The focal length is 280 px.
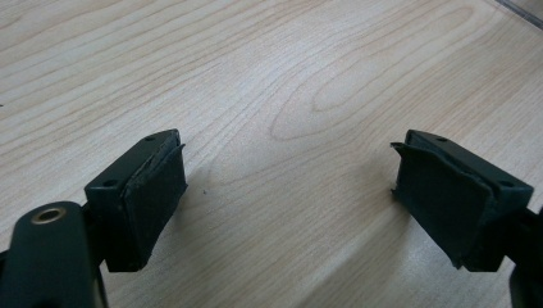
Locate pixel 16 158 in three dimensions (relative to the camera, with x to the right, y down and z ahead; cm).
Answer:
(-9.6, 0.2, 10.4)

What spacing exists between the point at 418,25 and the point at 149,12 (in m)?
0.137

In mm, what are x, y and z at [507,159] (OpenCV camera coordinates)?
(96, 2, 112)

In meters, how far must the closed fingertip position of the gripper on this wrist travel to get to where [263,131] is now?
0.018

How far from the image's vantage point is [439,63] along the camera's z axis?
0.130 metres

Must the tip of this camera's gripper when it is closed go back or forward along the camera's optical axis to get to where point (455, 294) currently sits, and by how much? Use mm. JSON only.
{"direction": "back", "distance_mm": 24}

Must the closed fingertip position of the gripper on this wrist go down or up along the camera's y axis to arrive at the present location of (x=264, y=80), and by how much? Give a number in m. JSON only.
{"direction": "up", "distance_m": 0.036}

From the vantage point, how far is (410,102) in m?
0.122

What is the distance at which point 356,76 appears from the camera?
128 mm

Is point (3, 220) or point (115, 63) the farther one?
point (115, 63)

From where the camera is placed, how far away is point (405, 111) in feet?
0.396

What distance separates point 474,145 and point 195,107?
11.8cm

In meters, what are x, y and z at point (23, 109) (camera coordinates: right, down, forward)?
(-0.102, -0.018, 0.114)

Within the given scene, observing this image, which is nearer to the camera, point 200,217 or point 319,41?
point 200,217

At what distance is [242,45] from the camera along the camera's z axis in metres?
0.133

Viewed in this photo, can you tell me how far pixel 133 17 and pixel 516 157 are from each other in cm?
18.7

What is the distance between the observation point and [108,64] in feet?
0.426

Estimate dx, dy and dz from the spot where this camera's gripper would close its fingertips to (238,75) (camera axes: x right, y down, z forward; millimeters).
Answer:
(-25, -38, 16)

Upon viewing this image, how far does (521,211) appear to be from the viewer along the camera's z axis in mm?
61

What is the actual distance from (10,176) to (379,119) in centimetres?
14.5

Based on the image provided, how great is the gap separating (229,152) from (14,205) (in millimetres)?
78

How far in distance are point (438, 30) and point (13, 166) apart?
19.3 cm

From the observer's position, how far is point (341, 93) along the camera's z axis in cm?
12.4

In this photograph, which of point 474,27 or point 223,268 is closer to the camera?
point 223,268

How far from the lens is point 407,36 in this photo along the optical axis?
134mm
